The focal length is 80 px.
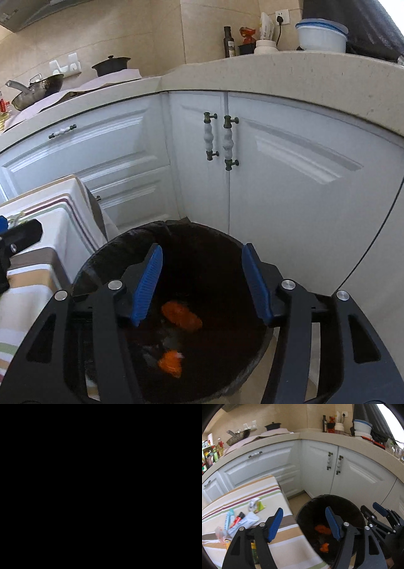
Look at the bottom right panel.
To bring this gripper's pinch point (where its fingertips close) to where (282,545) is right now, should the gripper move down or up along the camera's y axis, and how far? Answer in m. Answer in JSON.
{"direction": "down", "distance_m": 0.084}

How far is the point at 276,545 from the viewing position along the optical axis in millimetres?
127

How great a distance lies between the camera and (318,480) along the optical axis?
0.654m

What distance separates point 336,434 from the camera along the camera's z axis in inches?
11.40

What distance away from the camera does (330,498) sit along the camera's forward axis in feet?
1.076

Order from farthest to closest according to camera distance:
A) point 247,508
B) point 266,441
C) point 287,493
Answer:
point 287,493 → point 266,441 → point 247,508

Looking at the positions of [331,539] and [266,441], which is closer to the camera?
[331,539]

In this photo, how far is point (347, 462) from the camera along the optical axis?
344mm

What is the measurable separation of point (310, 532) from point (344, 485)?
1.070 feet

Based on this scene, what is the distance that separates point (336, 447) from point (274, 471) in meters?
0.551

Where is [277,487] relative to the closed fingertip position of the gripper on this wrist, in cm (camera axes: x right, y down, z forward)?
(-10.0, -4.2, 14.5)

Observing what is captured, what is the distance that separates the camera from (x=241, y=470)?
1.545 ft

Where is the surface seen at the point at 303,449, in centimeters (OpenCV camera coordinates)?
(-0.7, -36.9, 64.7)

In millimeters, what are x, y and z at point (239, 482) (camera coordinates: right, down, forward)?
(-574, -60, 512)

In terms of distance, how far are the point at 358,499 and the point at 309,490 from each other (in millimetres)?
588

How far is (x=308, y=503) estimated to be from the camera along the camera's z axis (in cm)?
30.1

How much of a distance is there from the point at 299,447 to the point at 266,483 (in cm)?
51.0

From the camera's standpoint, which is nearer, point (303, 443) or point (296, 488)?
point (303, 443)

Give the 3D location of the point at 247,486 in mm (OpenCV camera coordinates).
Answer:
(-263, -11, 291)

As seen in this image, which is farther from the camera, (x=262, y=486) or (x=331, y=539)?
(x=331, y=539)

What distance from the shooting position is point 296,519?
240 mm

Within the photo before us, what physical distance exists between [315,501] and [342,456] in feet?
0.900

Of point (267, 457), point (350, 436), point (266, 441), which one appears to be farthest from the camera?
point (267, 457)

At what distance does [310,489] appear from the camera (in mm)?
849

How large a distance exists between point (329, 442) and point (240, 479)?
741mm

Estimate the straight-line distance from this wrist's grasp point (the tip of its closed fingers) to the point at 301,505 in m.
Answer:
0.812

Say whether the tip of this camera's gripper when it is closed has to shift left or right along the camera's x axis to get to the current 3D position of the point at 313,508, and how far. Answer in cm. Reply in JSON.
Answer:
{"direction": "right", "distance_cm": 4.3}
